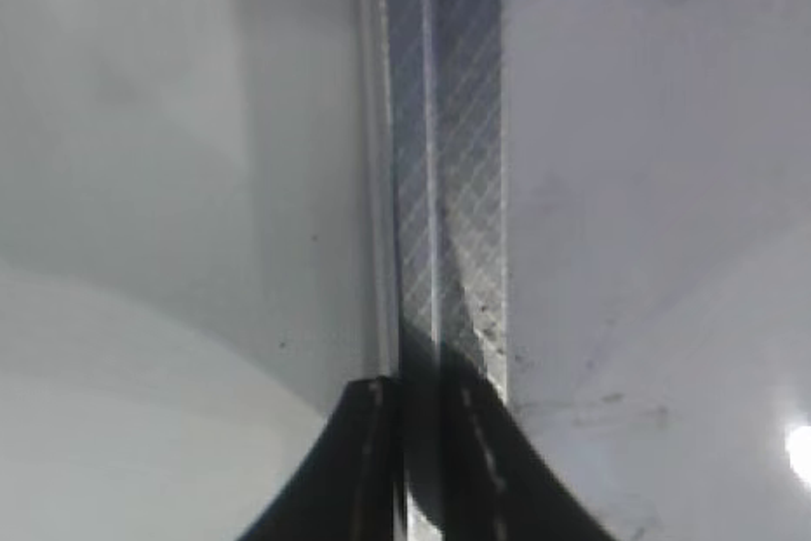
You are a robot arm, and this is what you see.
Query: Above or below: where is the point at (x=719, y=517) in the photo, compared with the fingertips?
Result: below
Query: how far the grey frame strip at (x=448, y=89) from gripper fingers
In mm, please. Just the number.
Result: 50
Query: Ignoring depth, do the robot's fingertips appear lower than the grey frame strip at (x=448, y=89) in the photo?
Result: yes
